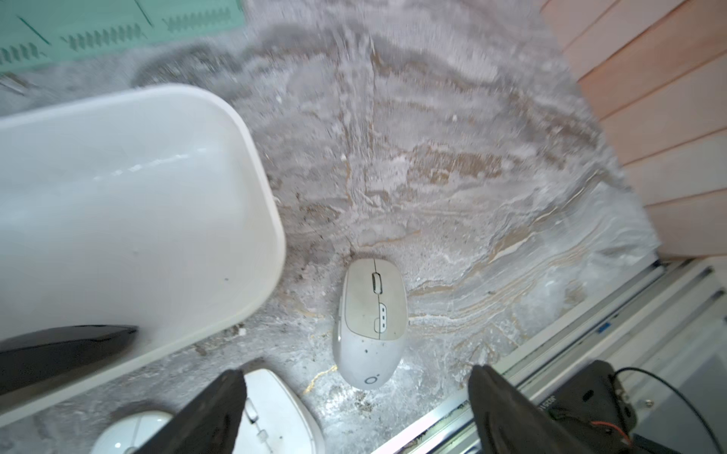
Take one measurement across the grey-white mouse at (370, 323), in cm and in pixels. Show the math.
Actual size ≈ 6.1 cm
Edge pixels: (337, 317), (406, 331)
Size in the image = √((406 - 337)² + (331 - 317)²) = 70 px
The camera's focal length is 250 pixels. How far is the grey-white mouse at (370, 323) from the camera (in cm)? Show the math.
Distance from the camera = focal length · actual size / size in the image = 250 · 6.1 / 70 = 21.8 cm
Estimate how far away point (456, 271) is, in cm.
27.2
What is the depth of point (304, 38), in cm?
27.3
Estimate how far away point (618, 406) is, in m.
0.27
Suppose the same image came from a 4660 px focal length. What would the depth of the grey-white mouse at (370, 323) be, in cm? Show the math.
Distance from the camera = focal length · actual size / size in the image = 4660 · 6.1 / 70 = 406.1 cm
